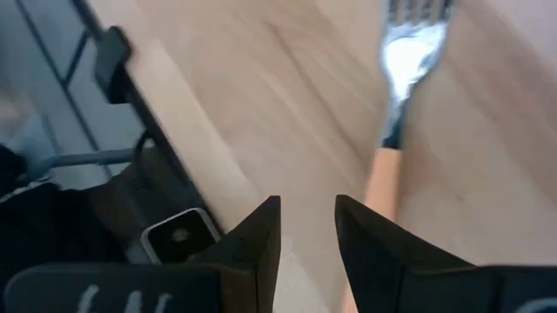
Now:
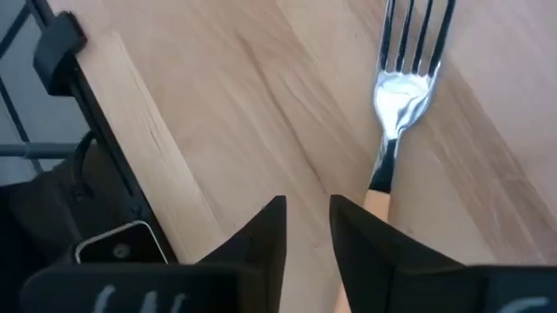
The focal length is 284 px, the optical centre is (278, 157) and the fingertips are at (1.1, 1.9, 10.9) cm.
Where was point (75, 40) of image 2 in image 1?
[123, 50]
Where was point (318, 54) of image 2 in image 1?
[346, 25]
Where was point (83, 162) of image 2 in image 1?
[140, 157]
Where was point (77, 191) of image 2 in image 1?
[138, 184]
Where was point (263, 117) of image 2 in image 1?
[297, 98]
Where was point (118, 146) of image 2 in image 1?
[167, 141]
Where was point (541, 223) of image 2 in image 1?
out of view
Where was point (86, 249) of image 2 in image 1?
[150, 234]
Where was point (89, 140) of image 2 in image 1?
[144, 139]
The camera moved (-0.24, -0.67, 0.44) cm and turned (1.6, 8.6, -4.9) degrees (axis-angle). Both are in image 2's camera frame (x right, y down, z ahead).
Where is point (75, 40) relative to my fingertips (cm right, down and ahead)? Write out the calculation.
Same point in image 1: (123, 50)
Lens distortion: small
Without the rotation = (123, 50) rotated by (-1.6, -8.6, 4.9) degrees = (75, 33)
Parallax in y = 33 − 40 = -7 px, too small to triangulate
Depth ≈ 20.0 cm
Right of the camera ≈ -14.5 cm
Down from the camera ≈ -8.4 cm
From the fingertips = (right, down, depth) − fingertips = (-14.5, -8.4, 20.0) − (1.1, 1.9, 10.9) = (-15.6, -10.3, 9.1) cm
Between the fingers? no
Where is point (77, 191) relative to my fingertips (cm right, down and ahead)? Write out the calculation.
Same point in image 1: (138, 184)
Lens distortion: small
Without the rotation = (138, 184) rotated by (-1.6, -8.6, 4.9) degrees = (77, 180)
Parallax in y = 180 − 191 = -11 px
Pixels from centre = 180 − 157 = 23 px
Depth = (focal length × move down − pixels from centre × move ahead) ÷ parallax = (284 × (-0.67) − 23 × 0.44) ÷ (-11) = (-190.28 − 10.12) ÷ (-11) = -200.4 ÷ (-11) = 18.2 cm
Right of the camera = (x − centre x) × depth ÷ focal length = (77 − 278) × 18.2 ÷ 284 = -12.9 cm
Down from the camera = (y − centre y) × depth ÷ focal length = (191 − 157) × 18.2 ÷ 284 = 2.2 cm
From the fingertips = (right, down, depth) − fingertips = (-12.9, 2.2, 18.2) − (1.1, 1.9, 10.9) = (-14.0, 0.3, 7.3) cm
Between the fingers? no
